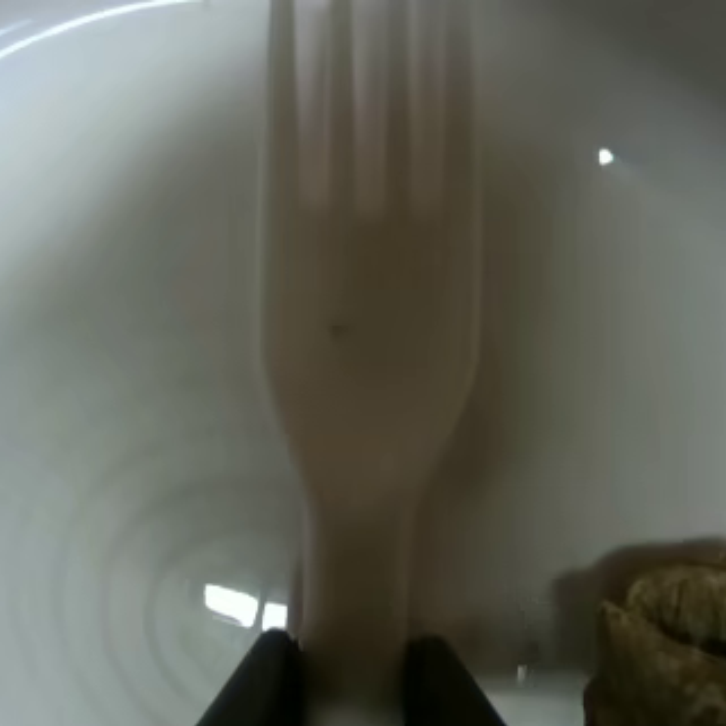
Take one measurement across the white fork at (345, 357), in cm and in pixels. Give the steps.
True span: about 2.6 cm
Edge pixels: (263, 357), (476, 357)
Span in pixels = 476 - 263 = 213 px
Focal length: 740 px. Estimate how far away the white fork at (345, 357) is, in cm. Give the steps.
Distance from the camera = focal length * true span / span in pixels = 740 * 2.6 / 213 = 9.0 cm
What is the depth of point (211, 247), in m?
0.088
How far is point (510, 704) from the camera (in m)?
0.097
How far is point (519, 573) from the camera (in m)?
0.092
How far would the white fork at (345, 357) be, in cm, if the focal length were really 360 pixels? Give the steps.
Distance from the camera = focal length * true span / span in pixels = 360 * 2.6 / 213 = 4.4 cm
